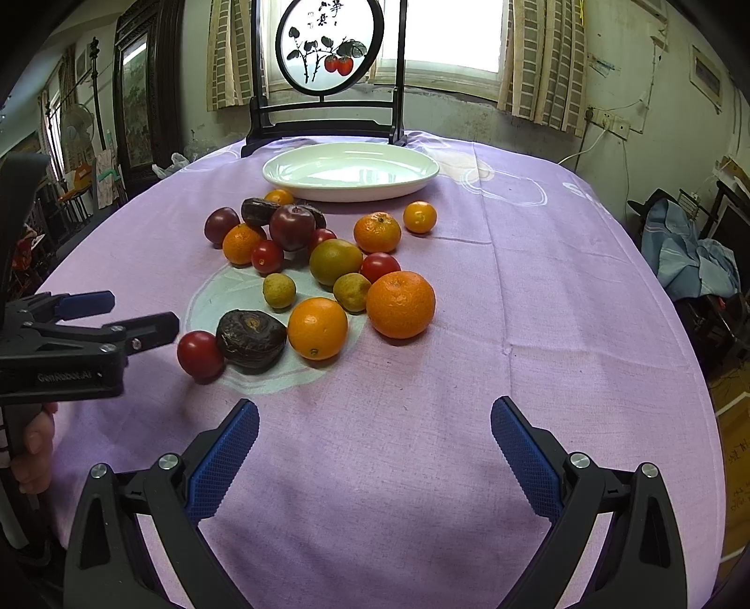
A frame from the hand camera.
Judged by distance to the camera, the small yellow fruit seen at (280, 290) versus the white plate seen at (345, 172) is closer.
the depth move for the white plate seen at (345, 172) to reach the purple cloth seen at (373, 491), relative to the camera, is closer
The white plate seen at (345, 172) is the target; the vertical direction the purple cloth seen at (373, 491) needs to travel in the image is up.
